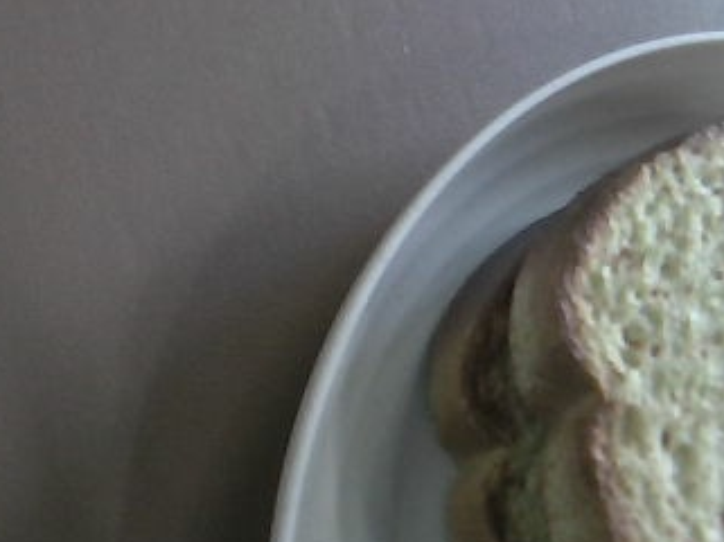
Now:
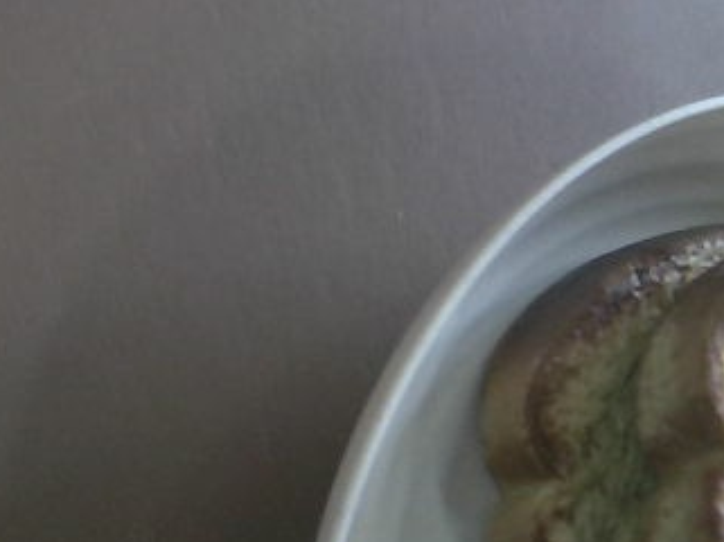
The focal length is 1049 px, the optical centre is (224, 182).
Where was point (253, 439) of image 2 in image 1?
[207, 414]
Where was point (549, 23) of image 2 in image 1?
[503, 4]
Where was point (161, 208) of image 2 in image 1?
[111, 181]
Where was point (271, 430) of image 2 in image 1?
[226, 405]
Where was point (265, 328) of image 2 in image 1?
[218, 302]
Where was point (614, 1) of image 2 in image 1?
out of view
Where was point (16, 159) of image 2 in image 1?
out of view
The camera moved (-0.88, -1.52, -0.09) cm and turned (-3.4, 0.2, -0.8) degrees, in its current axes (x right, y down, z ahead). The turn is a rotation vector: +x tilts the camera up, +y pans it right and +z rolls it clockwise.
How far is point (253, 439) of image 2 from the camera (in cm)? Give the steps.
Same point in image 1: (207, 414)
Lens distortion: small
Corrected for the turn = (207, 414) rotated by (3.4, -0.2, 0.8) degrees = (201, 349)
Parallax in y = 349 - 439 = -90 px
Pixels from centre = 349 - 182 = 167 px
Depth = (focal length × move down - pixels from centre × move ahead) / parallax = (1049 × (-1.52) - 167 × (-0.09)) / (-90) = (-1594.48 - (-15.03)) / (-90) = -1579.45 / (-90) = 17.5 cm
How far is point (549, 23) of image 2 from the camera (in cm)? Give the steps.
Same point in image 1: (503, 4)
Lens distortion: small
Corrected for the turn = (503, 4) rotated by (3.4, -0.2, 0.8) degrees = (505, -57)
Parallax in y = -57 - 23 = -80 px
Pixels from centre = -57 - 182 = -239 px
Depth = (focal length × move down - pixels from centre × move ahead) / parallax = (1049 × (-1.52) - (-239) × (-0.09)) / (-80) = (-1594.48 - 21.51) / (-80) = -1615.99 / (-80) = 20.2 cm
